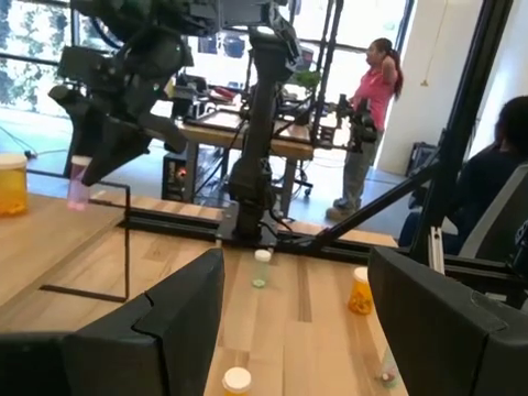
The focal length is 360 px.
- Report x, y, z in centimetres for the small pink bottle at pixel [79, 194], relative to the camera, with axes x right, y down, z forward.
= (-21.7, -0.9, 42.0)
